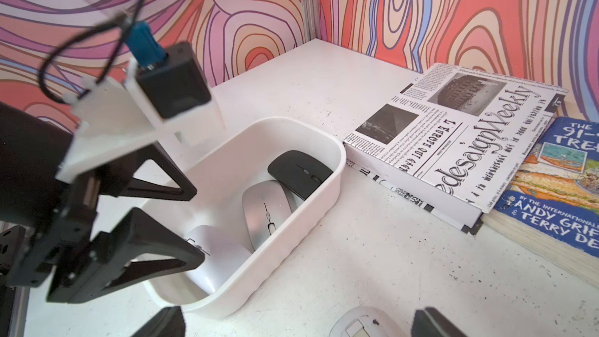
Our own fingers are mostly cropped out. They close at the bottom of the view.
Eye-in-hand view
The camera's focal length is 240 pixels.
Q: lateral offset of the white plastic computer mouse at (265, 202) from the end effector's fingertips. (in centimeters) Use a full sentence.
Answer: Lining my fingers up with the white plastic computer mouse at (265, 202) takes a sideways move of 5.0 cm to the left.
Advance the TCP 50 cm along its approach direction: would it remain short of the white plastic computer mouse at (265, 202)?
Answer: Nope.
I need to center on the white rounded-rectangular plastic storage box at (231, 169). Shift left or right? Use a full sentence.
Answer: The side of the gripper that the white rounded-rectangular plastic storage box is on is the left.
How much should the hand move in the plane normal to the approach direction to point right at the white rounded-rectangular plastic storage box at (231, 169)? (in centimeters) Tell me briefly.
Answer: Shift 11.2 cm to the left and 6.1 cm down.
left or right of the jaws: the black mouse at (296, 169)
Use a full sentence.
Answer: To line up with the black mouse at (296, 169), the gripper must shift left.
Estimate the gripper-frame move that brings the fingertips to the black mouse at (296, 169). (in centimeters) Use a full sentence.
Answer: The gripper should go 1.2 cm to the left, 5.0 cm down and 25.3 cm forward.
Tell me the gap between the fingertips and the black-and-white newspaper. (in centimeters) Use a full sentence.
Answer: From the end effector fingertips to the black-and-white newspaper it is 32.0 cm.
